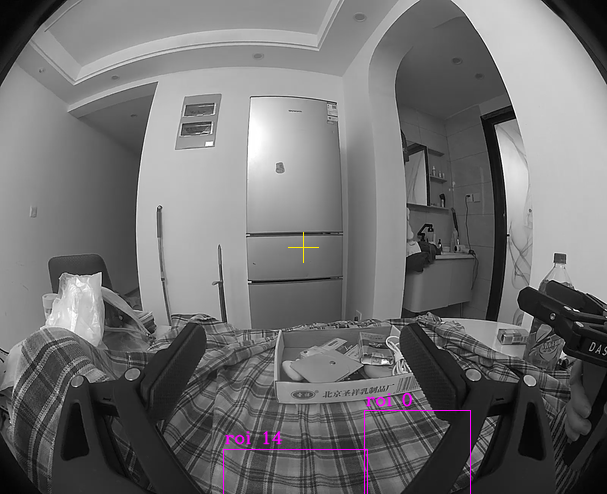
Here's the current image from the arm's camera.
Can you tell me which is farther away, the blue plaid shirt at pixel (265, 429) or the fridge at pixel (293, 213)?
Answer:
the fridge
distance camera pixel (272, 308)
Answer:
roughly 4.1 ft
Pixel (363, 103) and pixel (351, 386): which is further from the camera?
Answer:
pixel (363, 103)
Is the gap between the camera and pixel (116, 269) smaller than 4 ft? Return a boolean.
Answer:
false
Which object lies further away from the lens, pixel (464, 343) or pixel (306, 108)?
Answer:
pixel (306, 108)
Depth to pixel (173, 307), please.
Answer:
roughly 5.2 ft
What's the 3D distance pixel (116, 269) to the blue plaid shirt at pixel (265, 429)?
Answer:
roughly 11.5 ft
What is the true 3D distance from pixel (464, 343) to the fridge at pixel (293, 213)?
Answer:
roughly 3.4 ft
